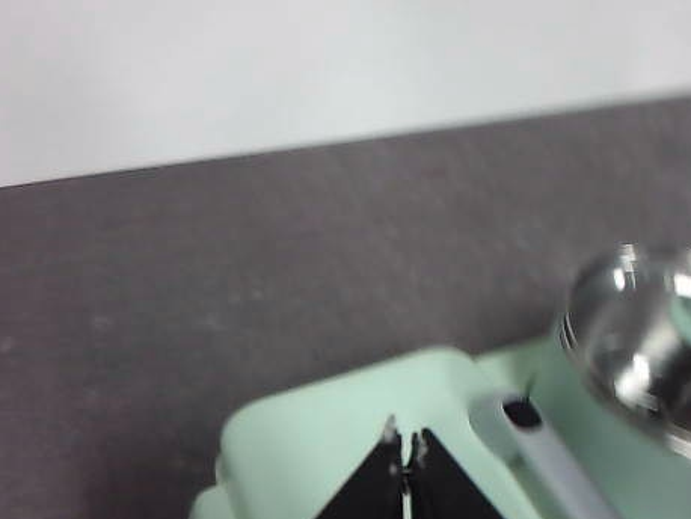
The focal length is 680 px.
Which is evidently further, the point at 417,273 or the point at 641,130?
the point at 641,130

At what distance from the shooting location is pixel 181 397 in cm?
49.8

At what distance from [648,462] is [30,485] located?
36.6cm

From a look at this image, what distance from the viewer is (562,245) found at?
0.665 meters

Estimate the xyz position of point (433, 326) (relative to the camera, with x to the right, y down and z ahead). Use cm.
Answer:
(7.4, 5.6, 57.0)

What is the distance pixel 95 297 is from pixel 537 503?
0.380 m

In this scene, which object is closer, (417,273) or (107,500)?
(107,500)

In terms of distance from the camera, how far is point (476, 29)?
2.459ft

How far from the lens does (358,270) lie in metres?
0.615

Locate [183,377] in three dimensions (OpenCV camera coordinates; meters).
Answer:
(-0.118, 0.087, 0.511)

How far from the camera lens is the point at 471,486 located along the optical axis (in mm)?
95

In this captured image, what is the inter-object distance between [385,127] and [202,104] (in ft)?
0.694

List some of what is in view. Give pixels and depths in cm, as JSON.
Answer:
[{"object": "flat griddle", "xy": [352, 445], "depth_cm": 37.2}]

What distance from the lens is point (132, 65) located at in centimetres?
63.1

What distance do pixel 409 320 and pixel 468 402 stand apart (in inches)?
6.98

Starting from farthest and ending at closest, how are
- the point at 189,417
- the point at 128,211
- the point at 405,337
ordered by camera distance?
1. the point at 128,211
2. the point at 405,337
3. the point at 189,417

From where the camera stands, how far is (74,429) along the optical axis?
473 mm

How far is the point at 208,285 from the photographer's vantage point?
0.585 m
